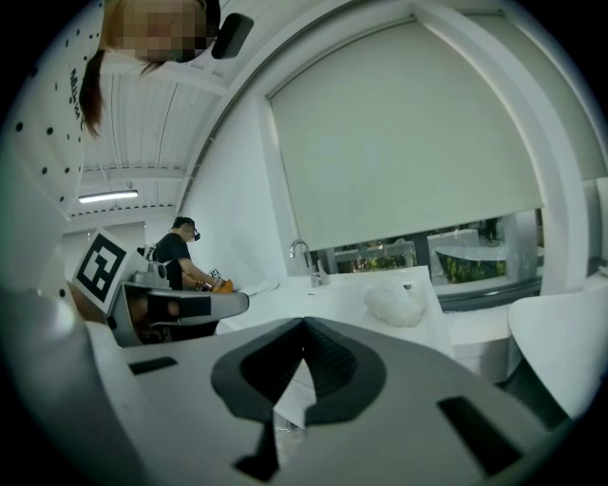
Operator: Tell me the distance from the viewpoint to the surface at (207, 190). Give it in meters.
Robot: 1.672 meters.
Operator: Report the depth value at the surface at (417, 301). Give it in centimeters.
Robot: 28.2 centimeters.
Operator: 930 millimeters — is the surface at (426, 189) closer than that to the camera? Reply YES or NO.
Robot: YES.
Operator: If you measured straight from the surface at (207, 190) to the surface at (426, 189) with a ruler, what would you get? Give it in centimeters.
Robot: 226.9 centimeters.
